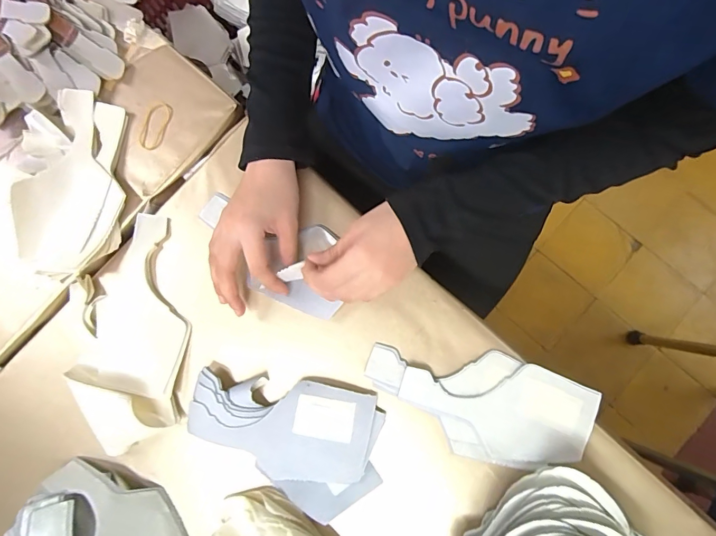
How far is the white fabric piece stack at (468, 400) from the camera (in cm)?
39.1
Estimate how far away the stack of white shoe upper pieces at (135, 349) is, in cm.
40.7
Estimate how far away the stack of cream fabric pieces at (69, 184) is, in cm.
42.9
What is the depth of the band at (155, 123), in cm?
44.6
